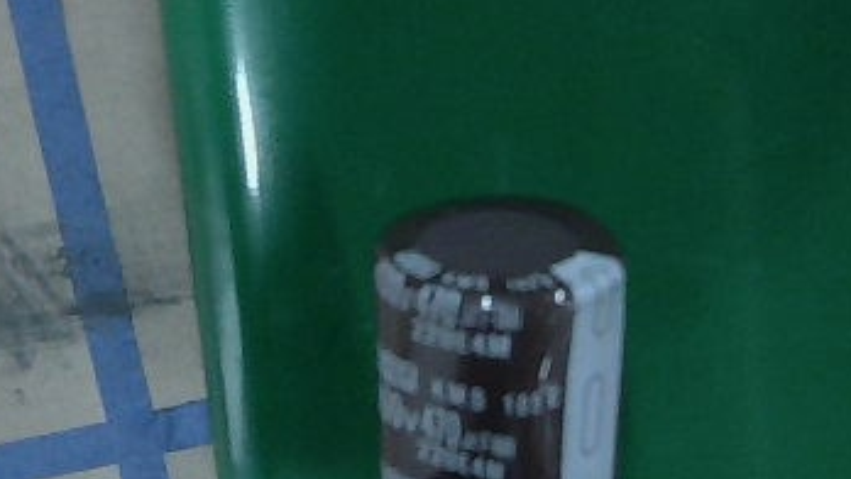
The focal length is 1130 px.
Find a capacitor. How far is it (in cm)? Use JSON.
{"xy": [497, 292], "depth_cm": 13.1}
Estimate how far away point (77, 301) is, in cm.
23.9
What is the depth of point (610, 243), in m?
0.14
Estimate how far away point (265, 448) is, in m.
0.18
